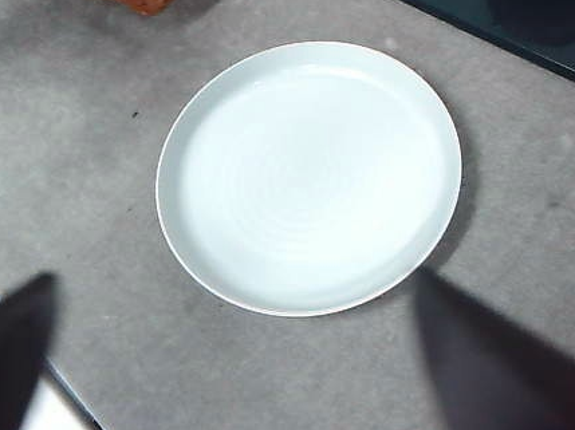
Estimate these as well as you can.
the plate at pixel (310, 165) real width: 18.4 centimeters
